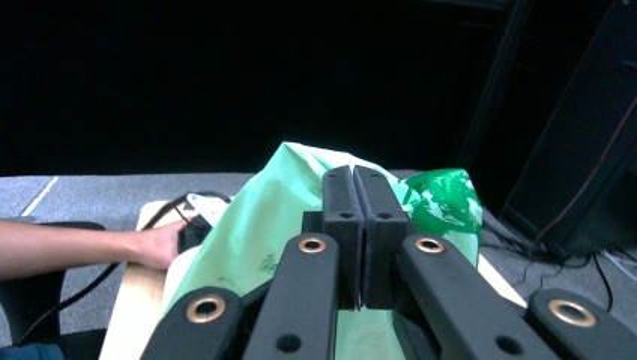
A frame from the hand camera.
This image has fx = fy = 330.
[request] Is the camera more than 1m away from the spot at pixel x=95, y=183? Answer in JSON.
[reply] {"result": true}
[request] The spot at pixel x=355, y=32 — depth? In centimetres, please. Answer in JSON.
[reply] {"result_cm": 114}
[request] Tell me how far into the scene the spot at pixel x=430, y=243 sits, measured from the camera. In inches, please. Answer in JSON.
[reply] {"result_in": 3}
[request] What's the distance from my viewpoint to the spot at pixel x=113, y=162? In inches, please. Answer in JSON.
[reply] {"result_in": 49}
